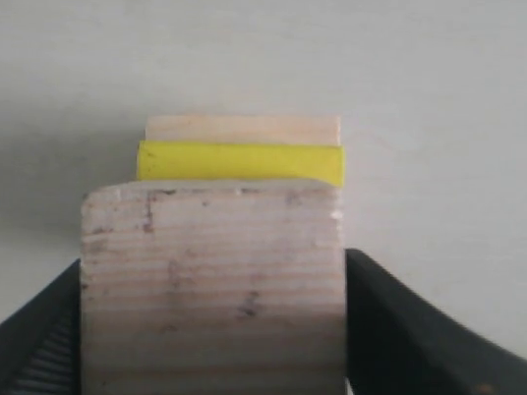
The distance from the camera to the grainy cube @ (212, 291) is 9.3 centimetres.
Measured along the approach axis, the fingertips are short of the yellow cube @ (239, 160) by 3.2 centimetres.
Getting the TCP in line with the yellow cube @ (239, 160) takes 0.6 centimetres right and 2.1 centimetres up.
